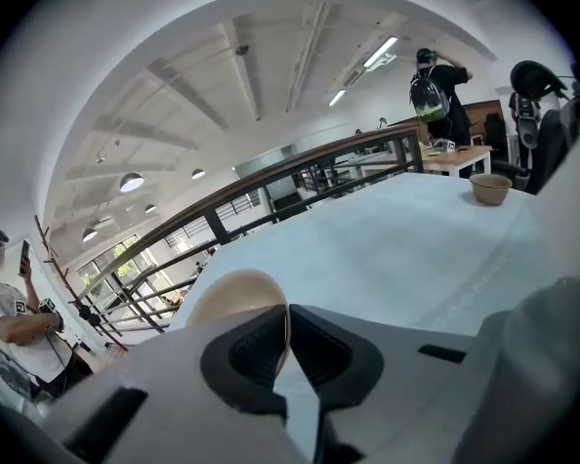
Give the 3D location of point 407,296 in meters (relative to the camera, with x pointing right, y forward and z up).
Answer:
(0.154, 0.154, -0.083)

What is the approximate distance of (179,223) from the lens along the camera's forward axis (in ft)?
2.266

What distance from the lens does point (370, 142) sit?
0.645 m

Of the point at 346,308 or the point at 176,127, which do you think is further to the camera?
the point at 176,127

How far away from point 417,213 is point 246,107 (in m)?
5.866

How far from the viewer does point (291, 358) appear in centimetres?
14.4

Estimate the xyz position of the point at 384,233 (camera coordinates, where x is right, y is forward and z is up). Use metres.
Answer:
(0.203, 0.290, -0.004)

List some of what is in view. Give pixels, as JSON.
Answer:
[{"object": "backpack", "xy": [426, 98]}]

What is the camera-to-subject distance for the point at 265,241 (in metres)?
0.500

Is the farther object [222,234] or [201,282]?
[222,234]

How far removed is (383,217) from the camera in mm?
347

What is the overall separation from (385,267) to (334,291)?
93 millimetres

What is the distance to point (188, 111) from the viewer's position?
2808mm

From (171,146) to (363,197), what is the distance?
18.913 ft

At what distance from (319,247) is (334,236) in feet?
0.168

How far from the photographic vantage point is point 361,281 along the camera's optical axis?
0.209 metres

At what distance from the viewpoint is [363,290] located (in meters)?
0.194

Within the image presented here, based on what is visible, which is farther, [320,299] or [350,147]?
[350,147]
